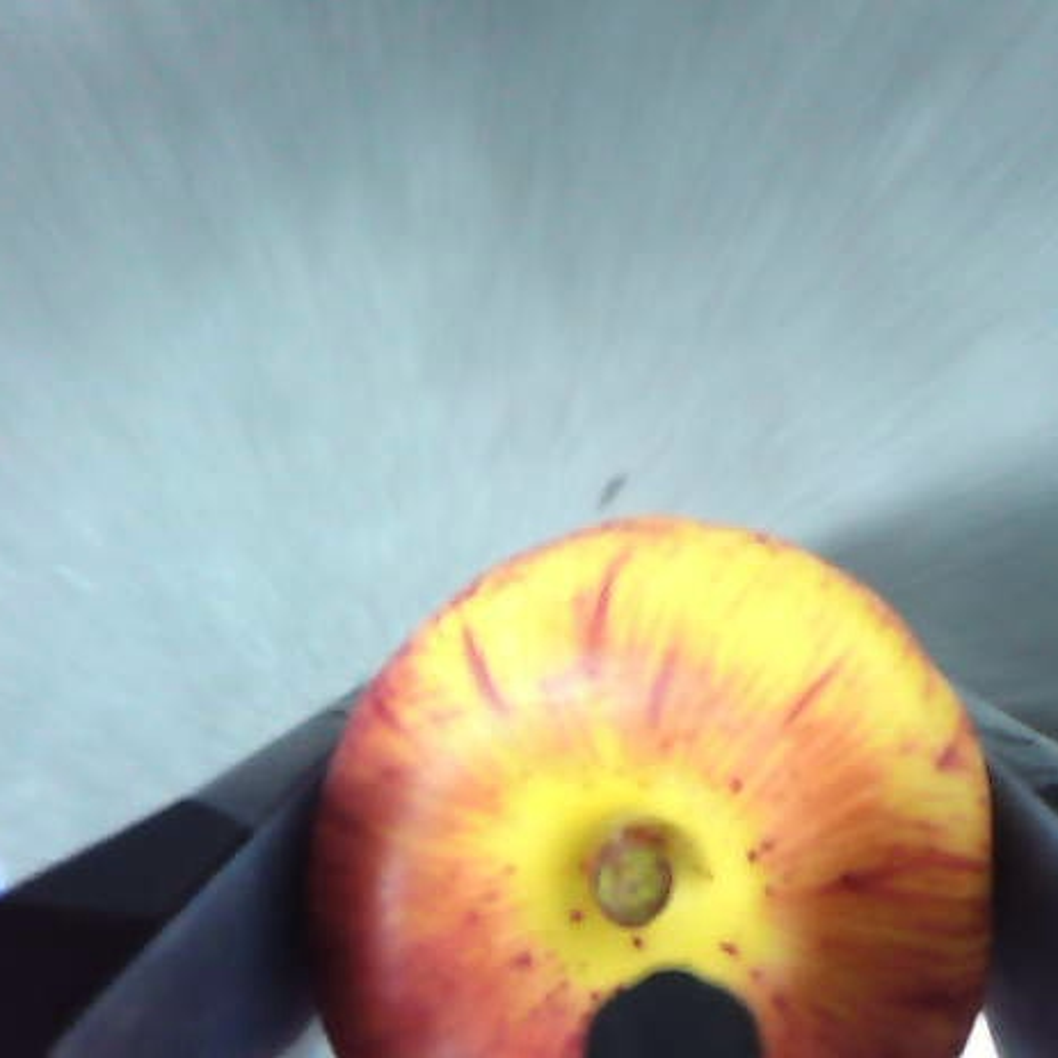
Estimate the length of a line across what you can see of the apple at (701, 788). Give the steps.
Real span ~ 5.8 cm
Edge pixels: (327, 788), (988, 788)
Apparent span = 988 - 327 = 661 px
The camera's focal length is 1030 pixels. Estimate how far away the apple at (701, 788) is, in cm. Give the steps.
Depth = focal length * real span / apparent span = 1030 * 5.8 / 661 = 9.0 cm
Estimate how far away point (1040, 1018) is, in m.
0.094
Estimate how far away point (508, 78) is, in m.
0.226
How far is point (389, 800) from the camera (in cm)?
8.7
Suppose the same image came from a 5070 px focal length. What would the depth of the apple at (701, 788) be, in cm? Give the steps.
Depth = focal length * real span / apparent span = 5070 * 5.8 / 661 = 44.5 cm
